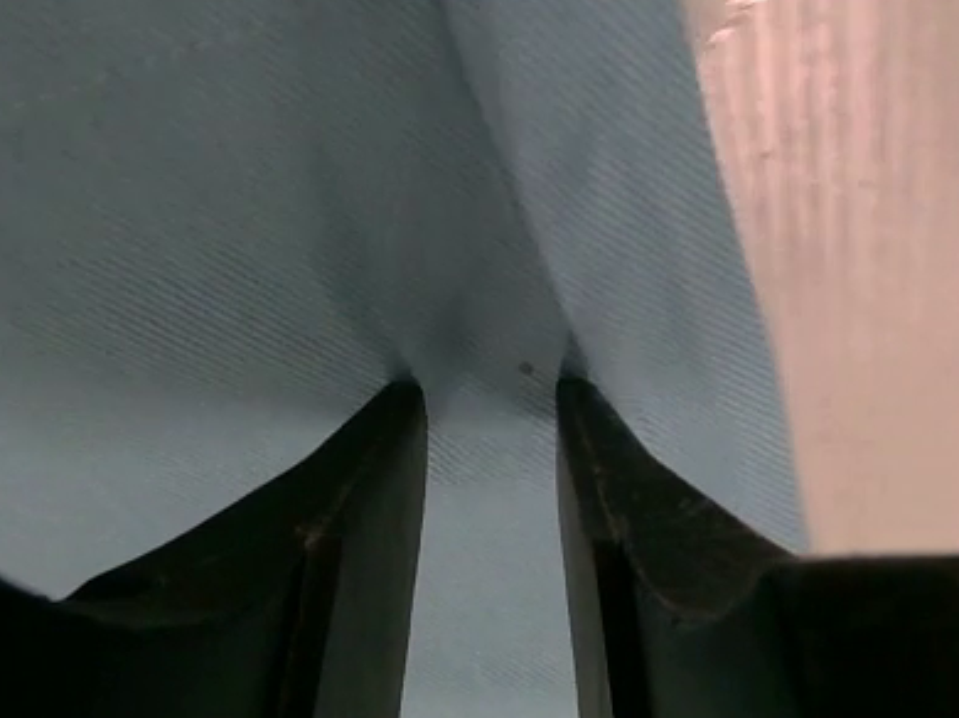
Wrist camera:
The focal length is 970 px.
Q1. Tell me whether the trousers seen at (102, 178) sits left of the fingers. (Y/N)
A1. Y.

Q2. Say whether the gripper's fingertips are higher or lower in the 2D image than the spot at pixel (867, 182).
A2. Lower.

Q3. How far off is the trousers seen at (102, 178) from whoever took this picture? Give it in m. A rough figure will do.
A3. 0.12

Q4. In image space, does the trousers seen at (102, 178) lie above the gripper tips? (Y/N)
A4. Y.

